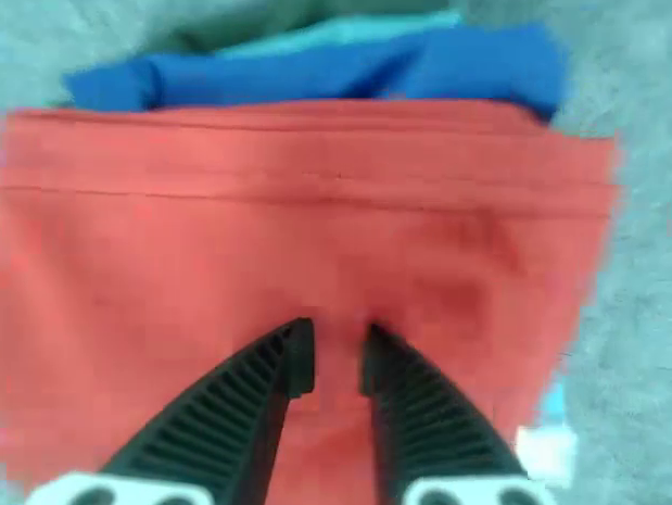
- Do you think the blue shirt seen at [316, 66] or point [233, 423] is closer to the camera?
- point [233, 423]
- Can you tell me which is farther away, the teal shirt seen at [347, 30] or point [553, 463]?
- point [553, 463]
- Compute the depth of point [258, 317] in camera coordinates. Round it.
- 15 cm
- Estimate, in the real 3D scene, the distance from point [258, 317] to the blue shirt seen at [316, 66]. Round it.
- 8 cm
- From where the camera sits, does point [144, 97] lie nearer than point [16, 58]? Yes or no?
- yes
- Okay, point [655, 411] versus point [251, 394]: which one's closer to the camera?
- point [251, 394]
